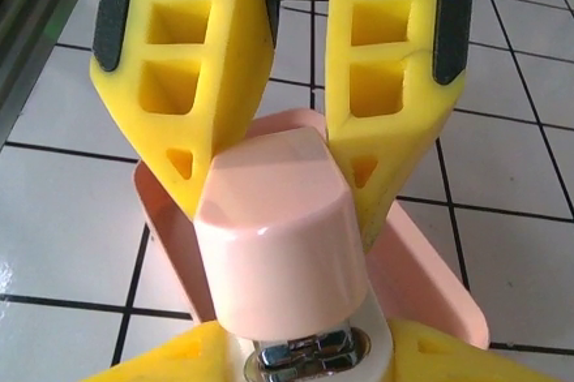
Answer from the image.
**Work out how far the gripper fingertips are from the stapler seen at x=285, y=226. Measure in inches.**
Around 1.4 inches, I'd say.

